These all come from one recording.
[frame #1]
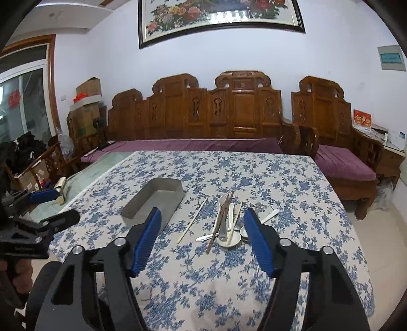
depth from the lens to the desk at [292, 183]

0.514 m.

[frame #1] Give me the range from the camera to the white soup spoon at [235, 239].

0.333 m.

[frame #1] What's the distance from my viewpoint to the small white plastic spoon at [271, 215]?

0.396 m.

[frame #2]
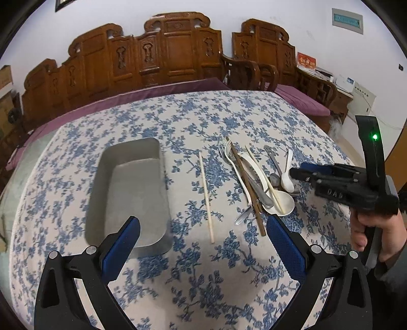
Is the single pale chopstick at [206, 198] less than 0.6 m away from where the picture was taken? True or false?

True.

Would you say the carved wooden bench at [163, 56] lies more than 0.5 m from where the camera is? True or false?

True.

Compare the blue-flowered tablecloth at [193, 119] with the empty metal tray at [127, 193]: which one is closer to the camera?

The empty metal tray.

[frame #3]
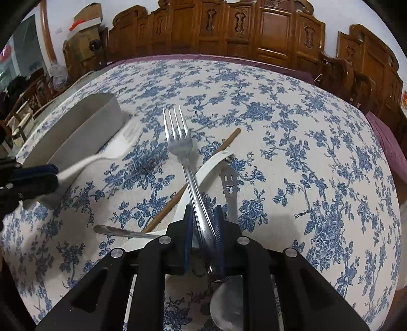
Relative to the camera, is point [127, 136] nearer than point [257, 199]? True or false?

False.

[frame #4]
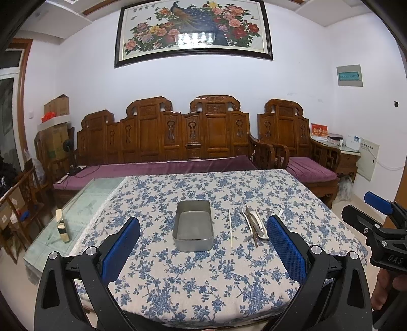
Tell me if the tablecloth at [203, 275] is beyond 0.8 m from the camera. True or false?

False.

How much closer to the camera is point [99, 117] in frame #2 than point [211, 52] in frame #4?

0.807 m.

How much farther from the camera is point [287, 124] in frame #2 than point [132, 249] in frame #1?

0.367 m.

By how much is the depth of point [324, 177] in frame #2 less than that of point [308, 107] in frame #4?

1.323 m.

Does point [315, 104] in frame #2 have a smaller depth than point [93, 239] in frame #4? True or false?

False.

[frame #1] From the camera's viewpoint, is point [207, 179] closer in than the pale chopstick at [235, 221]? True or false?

False.

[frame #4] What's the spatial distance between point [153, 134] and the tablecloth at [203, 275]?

1.461 m.

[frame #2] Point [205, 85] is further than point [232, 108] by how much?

0.498 m.

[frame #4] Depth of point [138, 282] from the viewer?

0.314 m.

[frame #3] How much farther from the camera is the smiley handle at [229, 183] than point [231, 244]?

0.082 m.

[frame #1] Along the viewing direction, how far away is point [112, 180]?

0.663 m.

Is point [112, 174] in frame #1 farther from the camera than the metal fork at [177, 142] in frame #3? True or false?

True.

